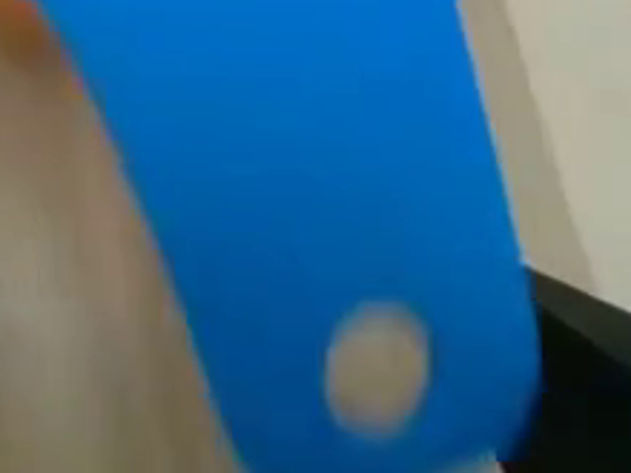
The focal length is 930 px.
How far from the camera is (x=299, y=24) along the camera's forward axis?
8.2cm

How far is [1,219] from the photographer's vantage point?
0.407ft

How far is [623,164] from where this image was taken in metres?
0.14

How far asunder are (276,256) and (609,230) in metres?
0.08

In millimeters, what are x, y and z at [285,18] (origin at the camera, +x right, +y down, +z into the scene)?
(-3, -19, 81)

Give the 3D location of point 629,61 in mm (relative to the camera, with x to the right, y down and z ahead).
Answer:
(46, -27, 150)

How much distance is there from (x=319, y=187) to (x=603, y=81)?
0.08 meters

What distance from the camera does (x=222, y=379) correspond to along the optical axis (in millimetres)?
78

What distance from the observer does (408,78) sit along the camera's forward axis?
84mm

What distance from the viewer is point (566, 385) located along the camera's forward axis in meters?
0.09

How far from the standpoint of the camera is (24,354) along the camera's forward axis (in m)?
0.12

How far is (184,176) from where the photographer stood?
0.08 metres

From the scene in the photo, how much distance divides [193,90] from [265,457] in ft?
0.10

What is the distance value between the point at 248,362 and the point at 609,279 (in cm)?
7.7

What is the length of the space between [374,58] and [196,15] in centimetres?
1.6

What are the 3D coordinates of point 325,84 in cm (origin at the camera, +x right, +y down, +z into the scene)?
(0.1, -1.3, 8.2)

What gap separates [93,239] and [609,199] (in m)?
0.07

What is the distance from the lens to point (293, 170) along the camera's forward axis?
80 mm
